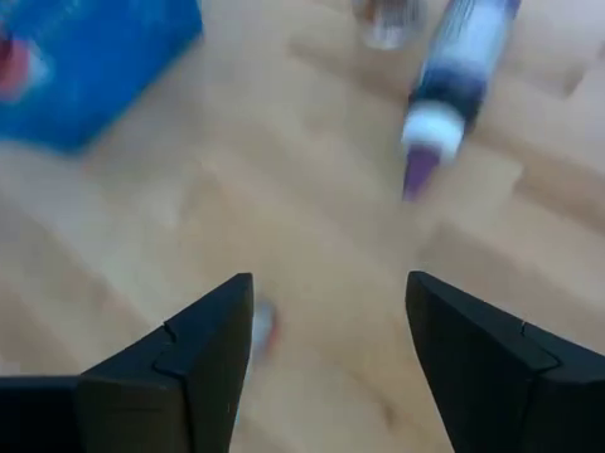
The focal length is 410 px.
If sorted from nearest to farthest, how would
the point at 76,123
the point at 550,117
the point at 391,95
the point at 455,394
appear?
the point at 455,394
the point at 550,117
the point at 391,95
the point at 76,123

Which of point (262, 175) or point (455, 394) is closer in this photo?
point (455, 394)

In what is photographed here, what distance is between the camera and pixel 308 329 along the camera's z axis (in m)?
0.21

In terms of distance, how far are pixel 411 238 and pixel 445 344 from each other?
5.02 inches

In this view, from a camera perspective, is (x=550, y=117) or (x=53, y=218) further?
(x=53, y=218)

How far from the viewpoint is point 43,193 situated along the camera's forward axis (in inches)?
10.97

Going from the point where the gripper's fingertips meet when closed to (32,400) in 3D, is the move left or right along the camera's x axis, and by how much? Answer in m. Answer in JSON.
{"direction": "left", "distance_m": 0.033}

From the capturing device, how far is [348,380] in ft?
0.65

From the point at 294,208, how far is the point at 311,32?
0.12 metres

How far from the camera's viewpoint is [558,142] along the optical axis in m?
0.20

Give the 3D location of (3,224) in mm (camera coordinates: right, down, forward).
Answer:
(-208, -1, 281)

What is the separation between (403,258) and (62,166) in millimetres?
237

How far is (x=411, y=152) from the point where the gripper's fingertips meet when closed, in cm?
11.2

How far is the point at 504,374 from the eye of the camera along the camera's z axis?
65mm

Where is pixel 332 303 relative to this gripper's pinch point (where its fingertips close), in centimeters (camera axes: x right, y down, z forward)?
(0.5, 2.1, 10.0)

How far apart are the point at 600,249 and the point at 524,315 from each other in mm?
46

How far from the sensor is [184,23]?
26.2 cm

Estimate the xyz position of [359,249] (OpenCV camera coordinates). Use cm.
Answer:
(3.0, 1.2, 21.3)

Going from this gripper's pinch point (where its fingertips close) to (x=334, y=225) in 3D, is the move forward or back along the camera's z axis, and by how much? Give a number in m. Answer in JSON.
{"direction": "forward", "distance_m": 0.110}

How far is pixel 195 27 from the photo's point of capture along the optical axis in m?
0.27

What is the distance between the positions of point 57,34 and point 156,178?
91 millimetres

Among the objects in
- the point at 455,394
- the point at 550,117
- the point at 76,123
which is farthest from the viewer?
the point at 76,123

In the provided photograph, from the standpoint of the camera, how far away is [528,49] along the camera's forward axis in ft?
0.71

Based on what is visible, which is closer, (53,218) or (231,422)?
(231,422)

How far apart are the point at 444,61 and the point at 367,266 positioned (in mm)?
106

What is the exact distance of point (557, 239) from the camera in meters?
0.19

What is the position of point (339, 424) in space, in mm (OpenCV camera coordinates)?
(18, 95, 194)
